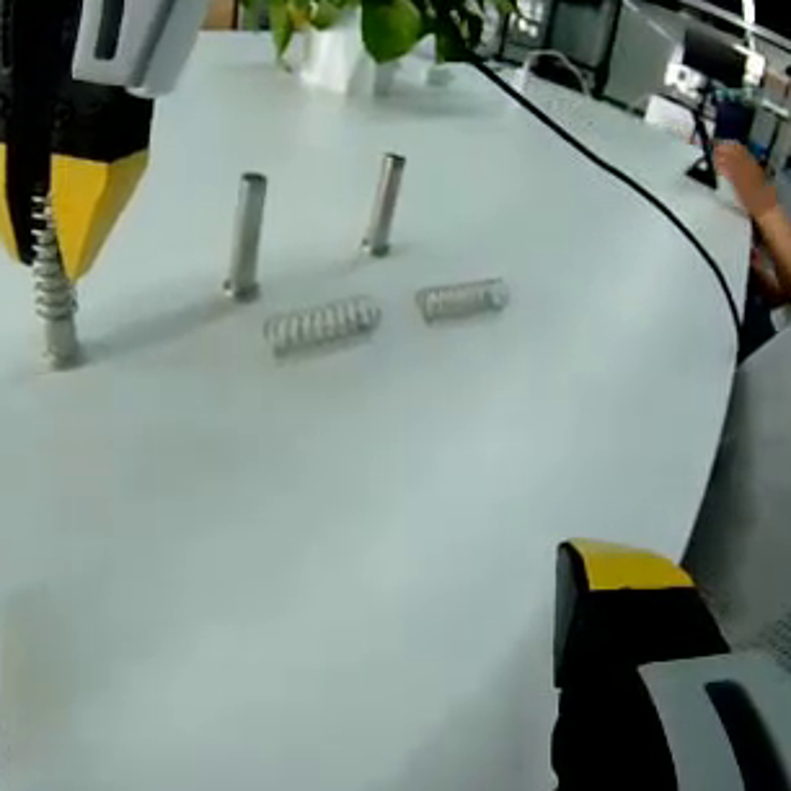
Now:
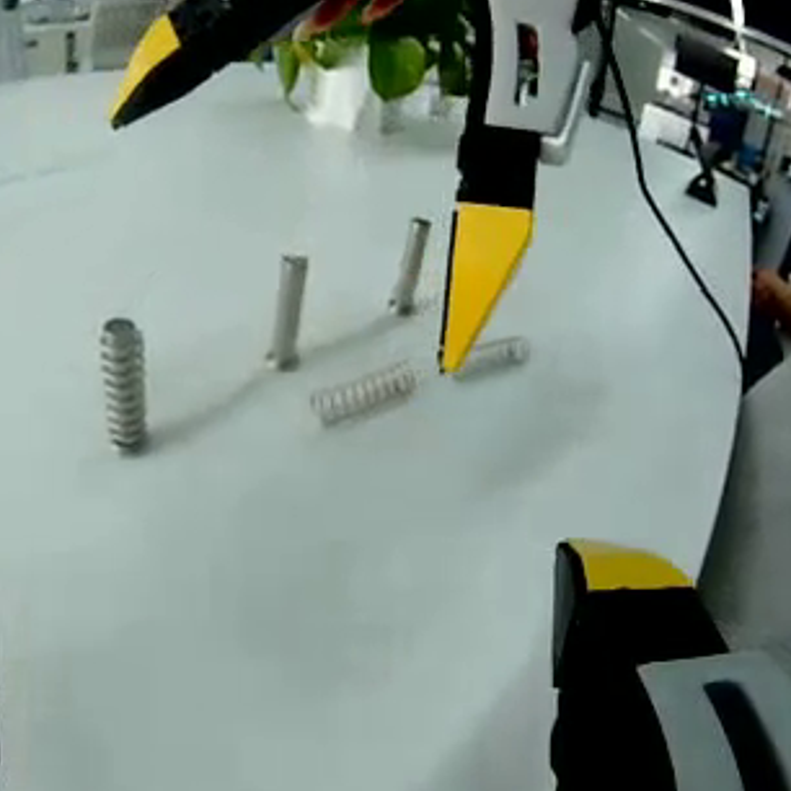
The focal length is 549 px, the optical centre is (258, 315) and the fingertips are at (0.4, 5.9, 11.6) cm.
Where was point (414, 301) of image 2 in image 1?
[389, 242]
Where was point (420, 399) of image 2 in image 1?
[384, 335]
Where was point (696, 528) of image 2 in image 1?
[688, 491]
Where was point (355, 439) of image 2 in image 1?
[312, 371]
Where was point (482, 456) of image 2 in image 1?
[449, 394]
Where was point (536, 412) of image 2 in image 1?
[513, 360]
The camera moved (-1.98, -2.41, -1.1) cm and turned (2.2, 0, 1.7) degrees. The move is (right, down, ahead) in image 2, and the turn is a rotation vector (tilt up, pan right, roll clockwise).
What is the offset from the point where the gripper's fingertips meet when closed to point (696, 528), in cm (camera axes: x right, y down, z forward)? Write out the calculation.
Same point in image 1: (688, 491)
Lens distortion: too large to triangulate
Depth by eye ≈ 18.3 cm
Right of the camera ≈ 20.8 cm
Down from the camera ≈ 10.1 cm
From the fingertips = (right, down, depth) - fingertips = (20.8, 10.1, 18.3) - (0.4, 5.9, 11.6) = (20.4, 4.2, 6.7) cm
If I closed now, would that point be between the fingertips? no
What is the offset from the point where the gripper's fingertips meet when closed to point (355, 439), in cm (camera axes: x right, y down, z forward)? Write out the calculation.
Same point in image 1: (312, 371)
Lens distortion: too large to triangulate
Depth by eye ≈ 23.3 cm
Right of the camera ≈ 4.2 cm
Down from the camera ≈ 5.4 cm
From the fingertips = (right, down, depth) - fingertips = (4.2, 5.4, 23.3) - (0.4, 5.9, 11.6) = (3.8, -0.5, 11.7) cm
If I closed now, would that point be between the fingertips? no
